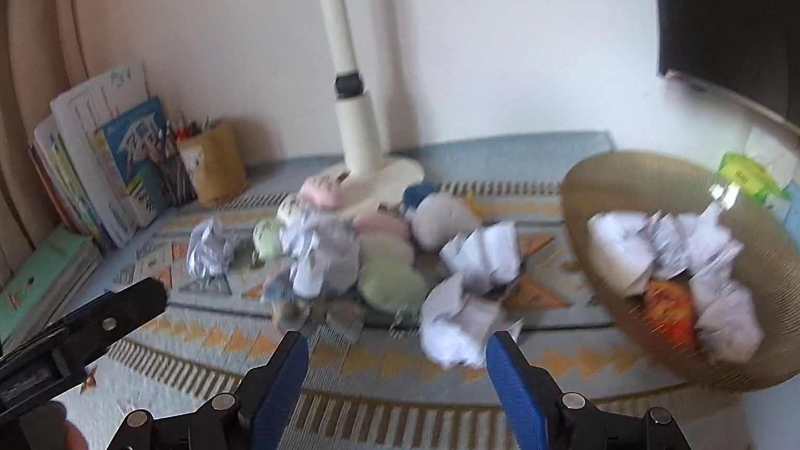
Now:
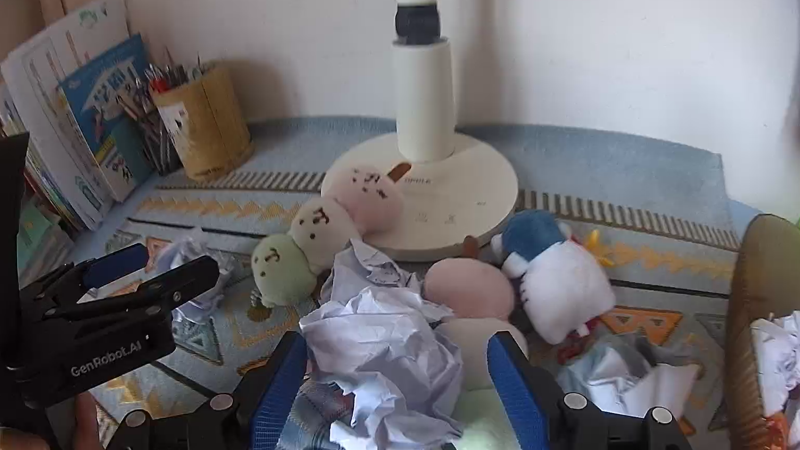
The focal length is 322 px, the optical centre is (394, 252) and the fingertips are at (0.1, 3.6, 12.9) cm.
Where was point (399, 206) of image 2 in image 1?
[342, 197]
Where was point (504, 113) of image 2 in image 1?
[421, 137]
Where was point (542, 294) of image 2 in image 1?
[422, 222]
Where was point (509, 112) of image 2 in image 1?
[424, 136]
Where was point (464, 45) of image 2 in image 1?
[386, 94]
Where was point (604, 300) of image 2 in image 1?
[468, 222]
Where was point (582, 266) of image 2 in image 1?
[448, 204]
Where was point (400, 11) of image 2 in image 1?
[337, 79]
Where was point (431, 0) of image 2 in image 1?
[355, 68]
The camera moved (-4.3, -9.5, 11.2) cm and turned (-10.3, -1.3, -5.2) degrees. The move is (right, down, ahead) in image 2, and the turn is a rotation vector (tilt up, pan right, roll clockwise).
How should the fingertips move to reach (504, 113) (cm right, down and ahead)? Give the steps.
Match in image 1: (421, 137)
Lens distortion: too large to triangulate
Depth: about 28.6 cm
Right of the camera: about 10.9 cm
Down from the camera: about -13.9 cm
Offset = (right, down, depth) - fingertips = (10.9, -13.9, 28.6) - (0.1, 3.6, 12.9) = (10.8, -17.5, 15.7) cm
Would closing now pinch that exact spot? no
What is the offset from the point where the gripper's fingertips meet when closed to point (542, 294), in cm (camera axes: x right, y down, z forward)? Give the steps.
Match in image 1: (422, 222)
Lens distortion: small
Without the rotation = (422, 222) rotated by (10.3, 1.3, 5.2) degrees = (436, 165)
Shift in y = 165 - 294 = -129 px
Pixels from centre = 165 - 252 = -87 px
Depth = (focal length * move down - pixels from centre * move ahead) / shift = (322 * (-9.5) - (-87) * 11.2) / (-129) = (-3059 - (-974.4)) / (-129) = -2084.6 / (-129) = 16.2 cm
Right of the camera: about 8.1 cm
Down from the camera: about 2.2 cm
Offset = (right, down, depth) - fingertips = (8.1, 2.2, 16.2) - (0.1, 3.6, 12.9) = (8.0, -1.4, 3.3) cm
Would closing now pinch that exact spot? no
